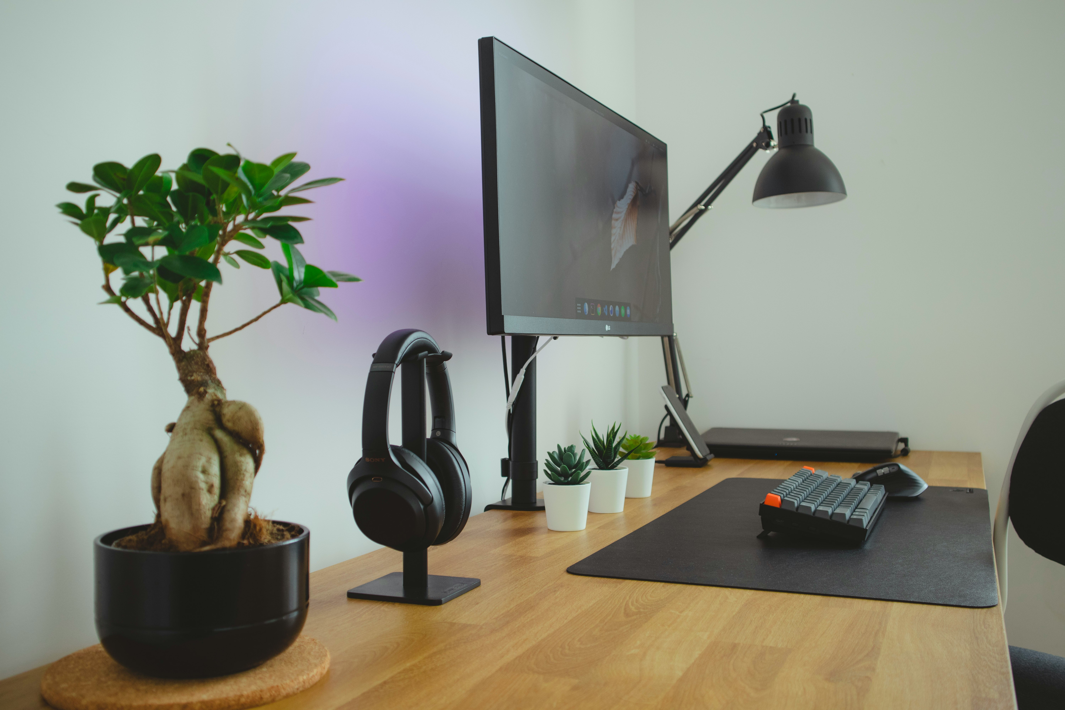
[request] how long is the black plant pot @ 199,606
[reply] ~14.9 centimetres
[request] I'd like the real length of the closed laptop @ 805,444, please.
[reply] ~34.4 centimetres
[request] What's the overall length of the black over-ear headphones @ 415,467?
[reply] ~19.3 centimetres
[request] Estimate the distance from the camera to the black desk mat @ 798,564.
[reply] ~100.0 centimetres
[request] I'd like the distance from the camera to the closed laptop @ 805,444.
[reply] ~168.9 centimetres
[request] What's the range from the camera to the black plant pot @ 199,606?
[reply] ~71.6 centimetres
